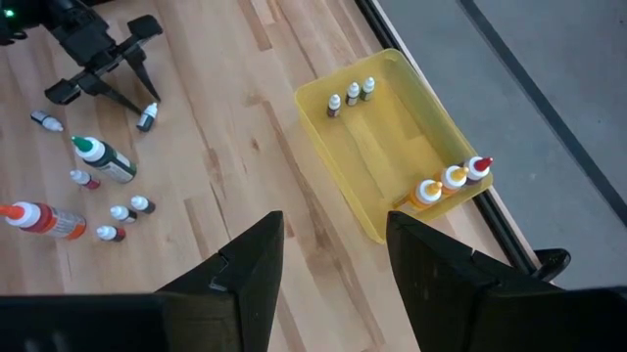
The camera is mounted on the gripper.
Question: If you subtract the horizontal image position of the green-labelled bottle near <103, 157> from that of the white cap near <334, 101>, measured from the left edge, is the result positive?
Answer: yes

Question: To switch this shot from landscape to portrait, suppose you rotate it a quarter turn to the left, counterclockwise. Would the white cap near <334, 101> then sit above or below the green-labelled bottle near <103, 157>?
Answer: above

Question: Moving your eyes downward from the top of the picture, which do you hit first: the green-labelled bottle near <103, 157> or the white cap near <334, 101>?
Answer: the white cap

